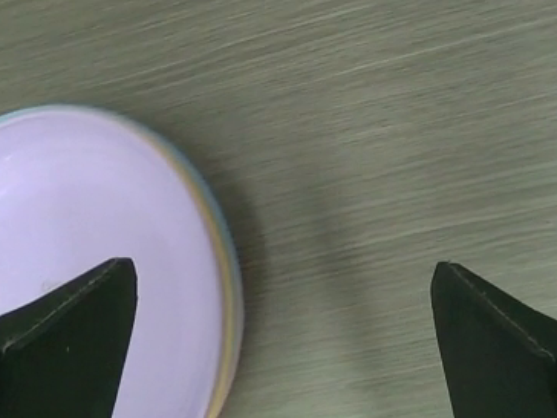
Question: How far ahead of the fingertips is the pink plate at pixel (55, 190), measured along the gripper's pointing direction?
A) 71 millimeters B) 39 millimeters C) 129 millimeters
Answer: C)

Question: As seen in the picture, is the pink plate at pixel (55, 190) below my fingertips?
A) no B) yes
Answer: A)

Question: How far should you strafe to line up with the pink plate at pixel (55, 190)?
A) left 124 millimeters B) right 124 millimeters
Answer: A)

